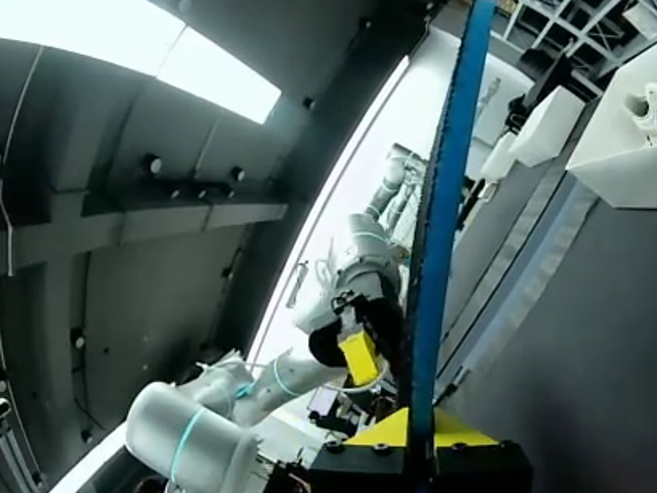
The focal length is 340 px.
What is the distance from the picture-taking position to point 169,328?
4.288 meters

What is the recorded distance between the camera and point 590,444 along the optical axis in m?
0.273

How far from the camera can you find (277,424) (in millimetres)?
5490

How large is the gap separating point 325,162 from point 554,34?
3.712 meters

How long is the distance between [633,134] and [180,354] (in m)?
5.623

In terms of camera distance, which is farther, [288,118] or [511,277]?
[288,118]

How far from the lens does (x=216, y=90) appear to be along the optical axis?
1778 mm

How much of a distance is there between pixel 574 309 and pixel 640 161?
31.6 centimetres

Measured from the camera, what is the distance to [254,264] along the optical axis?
5305 mm

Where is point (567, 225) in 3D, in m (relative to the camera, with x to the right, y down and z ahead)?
(0.594, -0.069, 0.696)

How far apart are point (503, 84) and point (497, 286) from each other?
4.215 metres

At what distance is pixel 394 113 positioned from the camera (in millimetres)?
4558

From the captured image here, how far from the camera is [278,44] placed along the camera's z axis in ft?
10.730

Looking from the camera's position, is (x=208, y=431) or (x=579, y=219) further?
(x=579, y=219)

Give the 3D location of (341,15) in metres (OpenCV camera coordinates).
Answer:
(-0.067, -3.048, 3.723)

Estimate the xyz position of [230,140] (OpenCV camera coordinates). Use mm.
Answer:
(-1154, -1186, 3589)

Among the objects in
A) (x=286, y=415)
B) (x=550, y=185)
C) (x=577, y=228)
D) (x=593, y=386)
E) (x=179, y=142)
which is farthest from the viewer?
(x=286, y=415)

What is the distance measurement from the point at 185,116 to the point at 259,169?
1.732 m

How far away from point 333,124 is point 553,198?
4127 mm

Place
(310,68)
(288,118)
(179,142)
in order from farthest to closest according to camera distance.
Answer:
(288,118) > (310,68) > (179,142)

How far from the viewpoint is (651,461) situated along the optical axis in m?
0.165

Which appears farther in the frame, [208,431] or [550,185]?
[550,185]

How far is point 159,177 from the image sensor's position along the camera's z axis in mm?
2886
